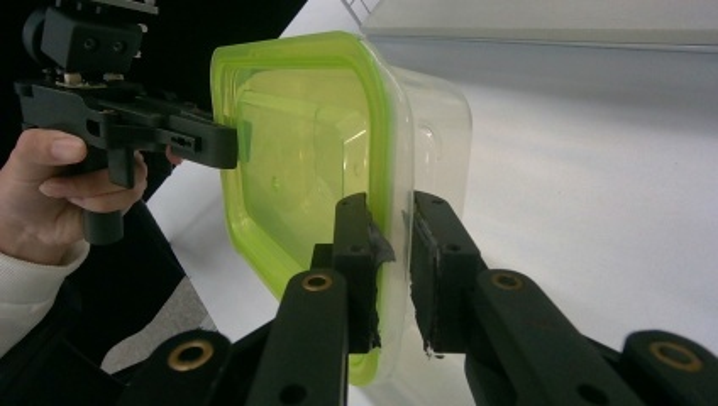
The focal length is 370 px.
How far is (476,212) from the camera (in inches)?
8.67

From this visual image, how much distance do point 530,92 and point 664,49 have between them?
6.8cm

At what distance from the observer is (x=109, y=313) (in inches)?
45.18

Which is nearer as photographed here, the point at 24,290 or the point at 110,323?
the point at 24,290

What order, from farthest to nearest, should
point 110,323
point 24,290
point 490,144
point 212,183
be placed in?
point 110,323, point 212,183, point 24,290, point 490,144

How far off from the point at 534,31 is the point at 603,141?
9.7 centimetres

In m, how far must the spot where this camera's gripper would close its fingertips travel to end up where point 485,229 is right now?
0.119

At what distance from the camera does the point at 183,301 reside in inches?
49.14

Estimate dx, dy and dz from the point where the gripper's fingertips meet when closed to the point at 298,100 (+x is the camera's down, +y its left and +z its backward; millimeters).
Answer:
(-53, 36, -55)

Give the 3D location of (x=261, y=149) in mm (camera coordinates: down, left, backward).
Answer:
(-28, 52, -198)

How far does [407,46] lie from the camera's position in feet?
1.102

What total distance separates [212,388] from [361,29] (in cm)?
39.7

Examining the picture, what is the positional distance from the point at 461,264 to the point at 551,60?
22.6 centimetres

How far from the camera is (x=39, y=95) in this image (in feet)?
0.649

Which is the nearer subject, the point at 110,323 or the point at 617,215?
the point at 617,215

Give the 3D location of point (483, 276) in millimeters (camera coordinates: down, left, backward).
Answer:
(14, -24, -71)

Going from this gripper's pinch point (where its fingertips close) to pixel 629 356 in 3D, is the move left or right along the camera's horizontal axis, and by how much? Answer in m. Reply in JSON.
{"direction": "right", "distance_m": 0.031}

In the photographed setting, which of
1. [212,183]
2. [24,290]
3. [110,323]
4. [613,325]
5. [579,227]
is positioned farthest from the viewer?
[110,323]

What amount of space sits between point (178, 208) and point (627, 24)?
445 mm

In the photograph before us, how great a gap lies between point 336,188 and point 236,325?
0.592ft

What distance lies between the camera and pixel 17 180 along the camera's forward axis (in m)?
0.219

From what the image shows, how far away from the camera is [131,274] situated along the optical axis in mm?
1141

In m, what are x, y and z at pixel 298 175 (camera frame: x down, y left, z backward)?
(-0.014, 0.030, -0.184)

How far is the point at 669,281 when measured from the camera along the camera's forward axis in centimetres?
15.4

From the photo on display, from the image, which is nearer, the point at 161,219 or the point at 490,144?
the point at 490,144

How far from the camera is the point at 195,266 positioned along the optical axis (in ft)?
1.176

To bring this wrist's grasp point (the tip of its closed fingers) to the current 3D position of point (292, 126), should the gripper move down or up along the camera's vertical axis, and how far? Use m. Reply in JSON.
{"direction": "up", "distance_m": 0.043}
